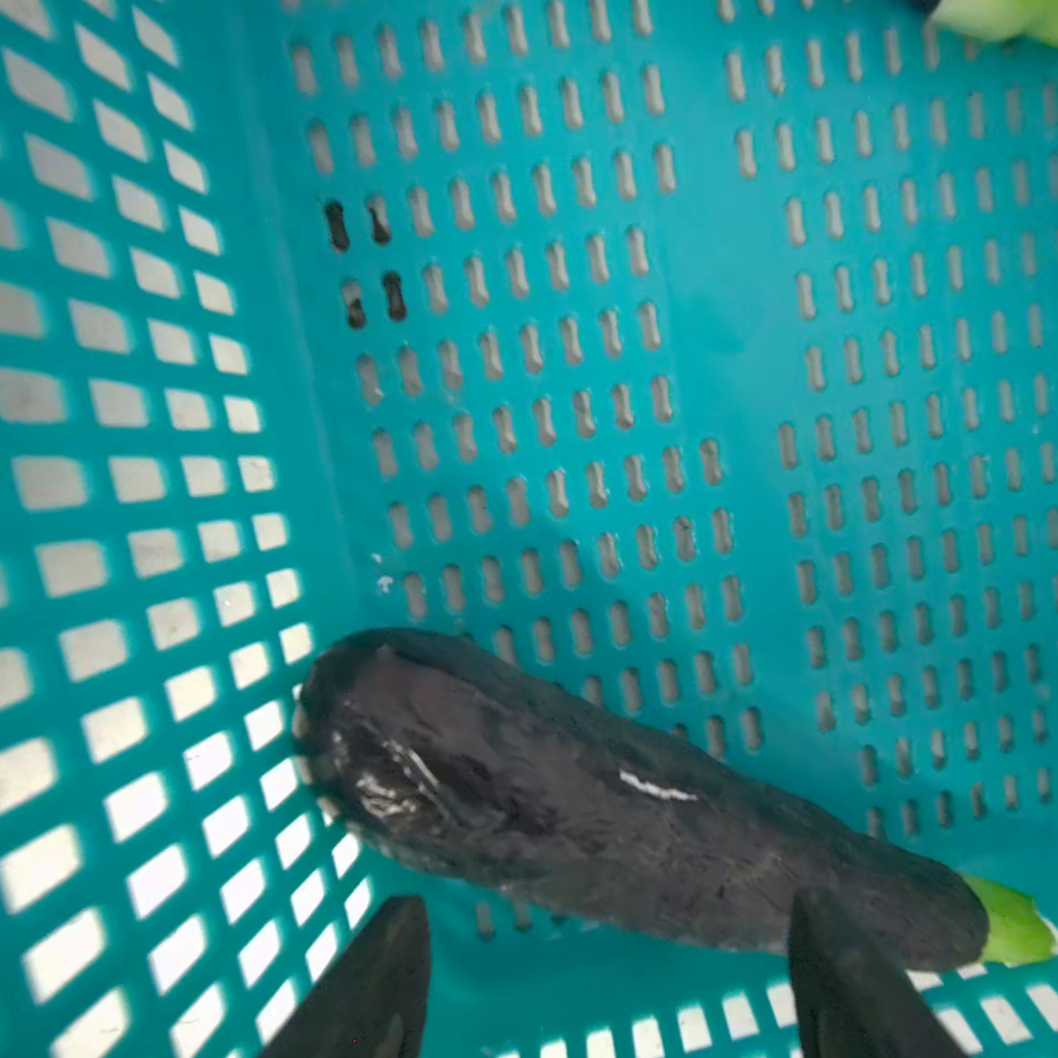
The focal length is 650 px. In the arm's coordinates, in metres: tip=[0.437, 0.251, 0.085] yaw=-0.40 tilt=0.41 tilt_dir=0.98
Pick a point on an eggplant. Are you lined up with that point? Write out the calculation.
Eggplant: pixel (502, 785)
Going straight down, the gripper lands at: (585, 845)
Offset right in the picture ≈ -0.015 m
Offset up in the picture ≈ 0.011 m
Picture right, in the arm's axes = (cos(yaw), sin(yaw)) = (cos(-0.40), sin(-0.40)) = (0.921, -0.389)
Picture up, in the arm's axes = (-sin(yaw), cos(yaw)) = (0.389, 0.921)
Move = offset right × picture right + offset up × picture up = -0.015 × (0.921, -0.389) + 0.011 × (0.389, 0.921) = (-0.010, 0.016) m
Goal = tip + move = (0.437, 0.251) + (-0.010, 0.016) = (0.427, 0.267) m
Distance to move = √((-0.010)² + 0.016²) = 0.019 m
Lined up (within 0.02 m)? 0.019 < 0.02, so yes
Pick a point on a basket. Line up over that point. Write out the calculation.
Basket: pixel (930, 401)
Going straight down, the gripper lands at: (585, 845)
Offset right in the picture ≈ 0.086 m
Offset up in the picture ≈ 0.081 m
Picture right, in the arm's axes = (cos(yaw), sin(yaw)) = (cos(-0.40), sin(-0.40)) = (0.921, -0.389)
Picture up, in the arm's axes = (-sin(yaw), cos(yaw)) = (0.389, 0.921)
Move = offset right × picture right + offset up × picture up = 0.086 × (0.921, -0.389) + 0.081 × (0.389, 0.921) = (0.111, 0.041) m
Goal = tip + move = (0.437, 0.251) + (0.111, 0.041) = (0.548, 0.292) m
Distance to move = √(0.111² + 0.041²) = 0.118 m
Already lined up (within 0.02 m)? 0.118 ≥ 0.02, so no
